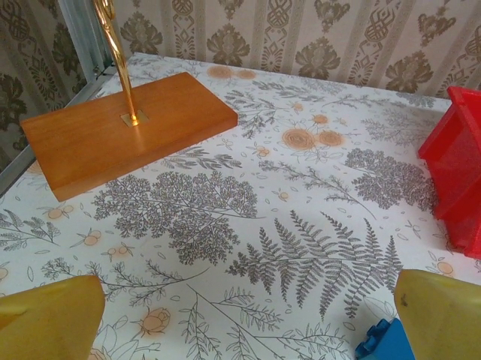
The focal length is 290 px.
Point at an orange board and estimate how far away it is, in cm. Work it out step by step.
Position in the image: (84, 146)
Edges: (39, 162), (208, 89)
Size in pixels = √((208 - 39)² + (162 - 89)²) = 184 px
Physical size ≈ 21.0 cm
Depth = focal length · physical size / size in pixels = 290 · 21.0 / 184 = 33.1 cm
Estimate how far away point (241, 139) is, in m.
0.352
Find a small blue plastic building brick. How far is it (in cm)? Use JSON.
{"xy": [386, 343], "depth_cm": 18.7}
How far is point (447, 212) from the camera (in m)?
0.275
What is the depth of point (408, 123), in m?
0.400
